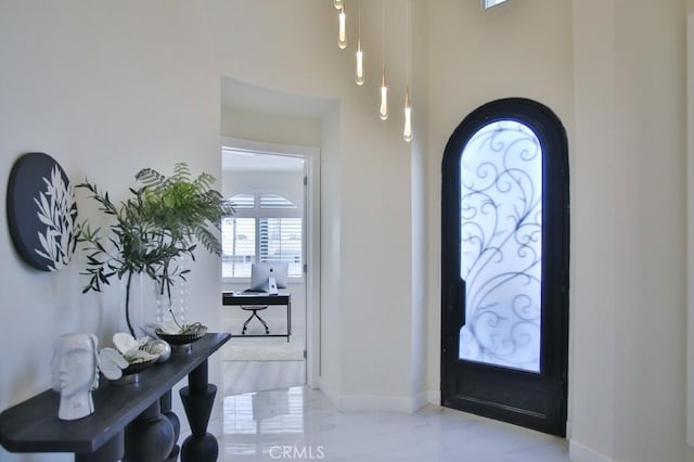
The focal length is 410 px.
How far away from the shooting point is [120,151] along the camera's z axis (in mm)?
2377

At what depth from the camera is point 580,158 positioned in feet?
8.90

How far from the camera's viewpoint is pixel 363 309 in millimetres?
3557

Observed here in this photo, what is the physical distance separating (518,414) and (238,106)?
3.52 metres

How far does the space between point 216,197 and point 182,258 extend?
708 millimetres

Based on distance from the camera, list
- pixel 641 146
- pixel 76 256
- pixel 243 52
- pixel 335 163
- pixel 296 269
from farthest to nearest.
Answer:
pixel 296 269
pixel 335 163
pixel 243 52
pixel 641 146
pixel 76 256

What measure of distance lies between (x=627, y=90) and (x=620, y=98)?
52mm

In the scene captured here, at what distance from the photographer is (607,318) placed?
2545 millimetres

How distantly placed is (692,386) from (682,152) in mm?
1278

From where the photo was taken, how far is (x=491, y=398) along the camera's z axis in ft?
11.2

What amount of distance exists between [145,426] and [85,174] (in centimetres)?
130

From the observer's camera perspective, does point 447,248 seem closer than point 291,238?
Yes

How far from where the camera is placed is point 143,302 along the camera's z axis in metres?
2.52

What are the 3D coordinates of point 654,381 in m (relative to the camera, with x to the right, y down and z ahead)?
(1.79, 0.88, 2.38)

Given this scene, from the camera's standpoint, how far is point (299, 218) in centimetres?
785

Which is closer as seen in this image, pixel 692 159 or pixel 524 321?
pixel 692 159

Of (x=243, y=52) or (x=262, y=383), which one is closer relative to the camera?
(x=243, y=52)

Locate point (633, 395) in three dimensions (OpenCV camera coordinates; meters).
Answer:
(1.72, 0.99, 2.45)

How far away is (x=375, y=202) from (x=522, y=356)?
1.73 meters

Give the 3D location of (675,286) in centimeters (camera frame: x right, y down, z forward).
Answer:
(187, 32, 232)

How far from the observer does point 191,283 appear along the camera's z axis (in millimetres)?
2850

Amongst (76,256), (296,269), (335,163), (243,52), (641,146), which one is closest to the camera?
(76,256)

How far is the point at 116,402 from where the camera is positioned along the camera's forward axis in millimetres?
1570
